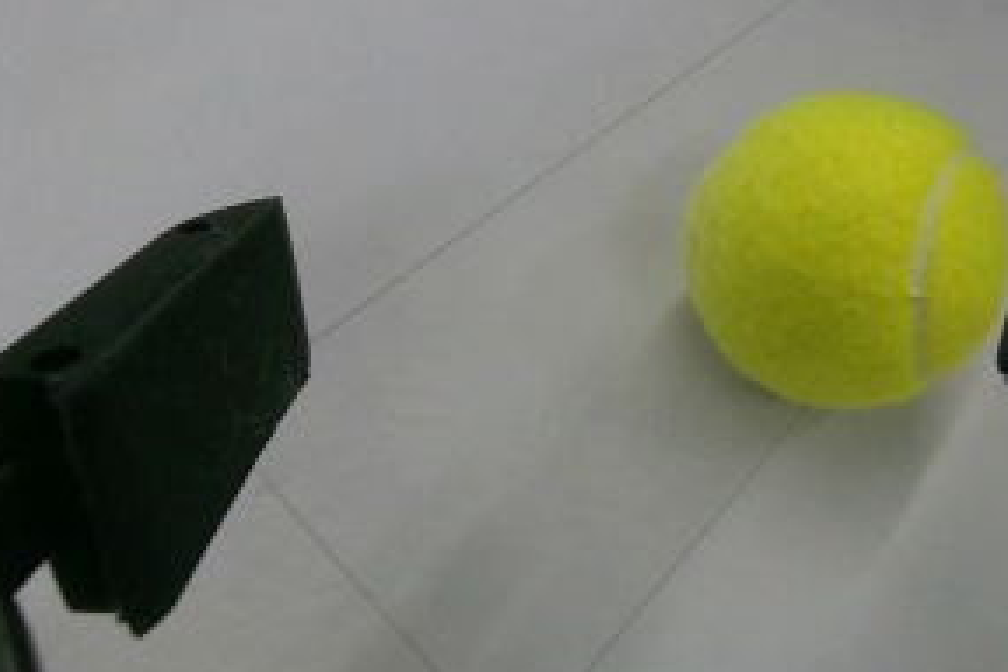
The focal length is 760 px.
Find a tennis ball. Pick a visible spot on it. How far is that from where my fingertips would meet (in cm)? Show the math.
Where the fingertips would meet: pixel (638, 264), depth ≈ 10.8 cm
Tennis ball: pixel (845, 222), depth ≈ 13.4 cm
Ahead = object depth − fingertip depth = 13.4 − 10.8 = 2.6 cm
Right of the fingertips ≈ 3.8 cm
Down from the fingertips ≈ -0.9 cm
Straight-line distance = √(ahead² + right² + down²) = √(2.6² + 3.8² + (-0.9)²) = 4.7 cm
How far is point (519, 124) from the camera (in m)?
0.217
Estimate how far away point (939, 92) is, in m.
0.250
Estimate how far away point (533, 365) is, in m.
0.176
